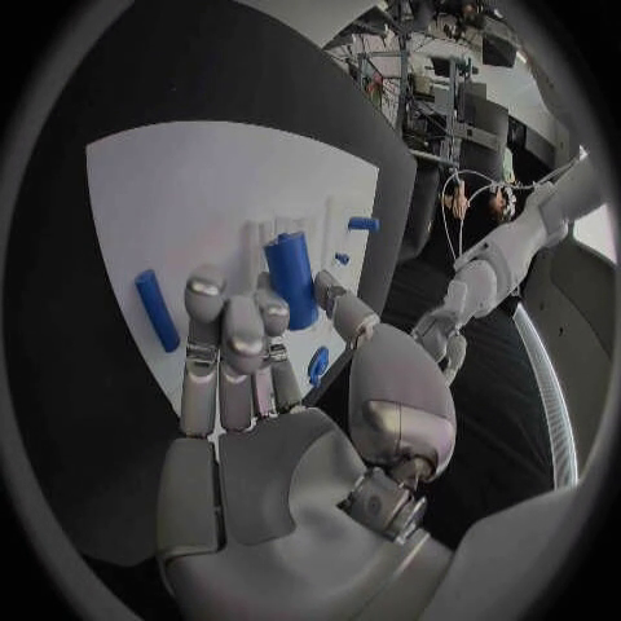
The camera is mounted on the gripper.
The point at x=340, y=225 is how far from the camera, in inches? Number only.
9.1
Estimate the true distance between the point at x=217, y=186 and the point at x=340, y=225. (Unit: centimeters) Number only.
17.2
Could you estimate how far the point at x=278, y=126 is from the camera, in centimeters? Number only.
11.8
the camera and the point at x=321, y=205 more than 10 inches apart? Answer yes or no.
no
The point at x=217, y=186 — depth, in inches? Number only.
4.0
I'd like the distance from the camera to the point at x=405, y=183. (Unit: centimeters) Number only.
42.1
